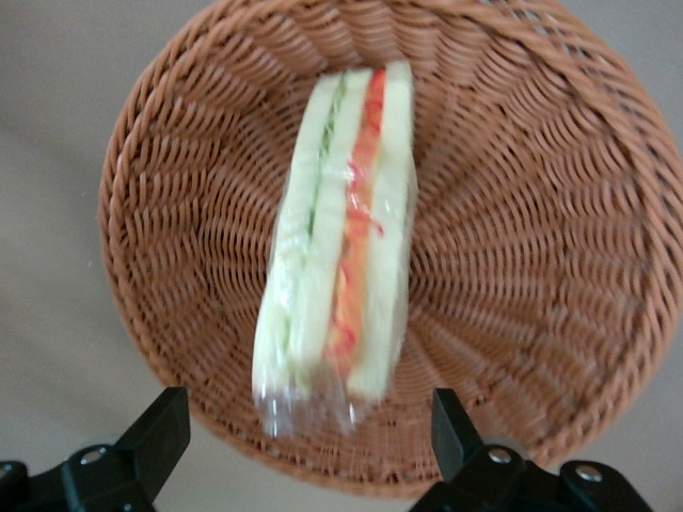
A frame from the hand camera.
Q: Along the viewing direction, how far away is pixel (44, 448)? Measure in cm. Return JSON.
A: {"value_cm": 39.6}
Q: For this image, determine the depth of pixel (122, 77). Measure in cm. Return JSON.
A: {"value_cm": 24.5}
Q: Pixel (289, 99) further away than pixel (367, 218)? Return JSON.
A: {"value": true}
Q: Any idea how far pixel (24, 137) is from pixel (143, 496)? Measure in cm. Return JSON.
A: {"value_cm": 28.3}
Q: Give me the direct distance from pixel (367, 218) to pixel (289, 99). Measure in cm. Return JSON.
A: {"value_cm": 10.2}
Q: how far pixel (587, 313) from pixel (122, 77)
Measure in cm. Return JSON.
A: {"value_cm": 29.8}
